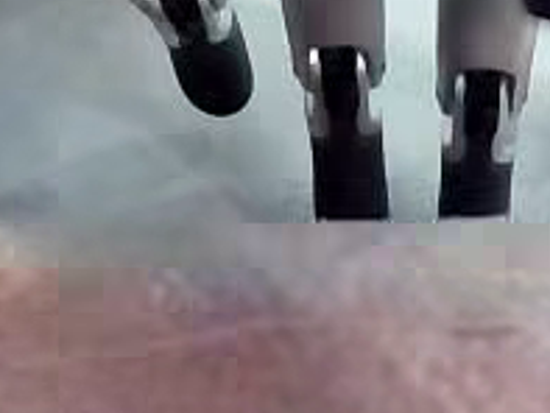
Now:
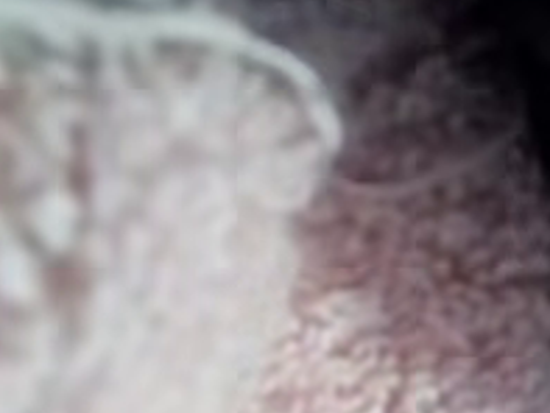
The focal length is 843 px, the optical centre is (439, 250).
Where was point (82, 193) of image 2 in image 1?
out of view
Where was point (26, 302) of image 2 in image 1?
out of view
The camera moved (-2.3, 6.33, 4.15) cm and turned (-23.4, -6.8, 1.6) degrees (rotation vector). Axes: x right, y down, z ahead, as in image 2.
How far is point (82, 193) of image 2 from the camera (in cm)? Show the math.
Same point in image 1: out of view, so can't triangulate
Estimated depth ≈ 6.6 cm
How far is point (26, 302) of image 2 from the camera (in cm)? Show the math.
Same point in image 1: out of view, so can't triangulate
Estimated depth ≈ 6.5 cm
